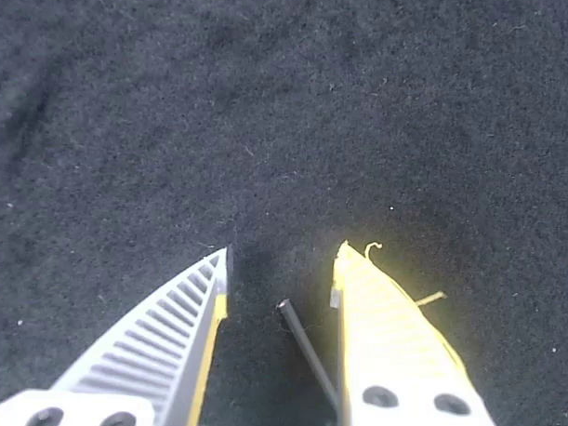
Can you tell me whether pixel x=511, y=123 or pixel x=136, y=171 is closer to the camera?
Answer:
Pixel x=136, y=171
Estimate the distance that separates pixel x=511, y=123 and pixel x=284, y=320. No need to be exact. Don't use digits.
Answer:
Eleven centimetres
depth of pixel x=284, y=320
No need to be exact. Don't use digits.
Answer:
Fourteen centimetres
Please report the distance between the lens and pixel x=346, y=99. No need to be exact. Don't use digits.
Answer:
Fourteen centimetres
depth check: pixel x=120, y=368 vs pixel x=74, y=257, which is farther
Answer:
Pixel x=74, y=257
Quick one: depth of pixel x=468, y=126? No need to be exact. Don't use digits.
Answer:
Sixteen centimetres
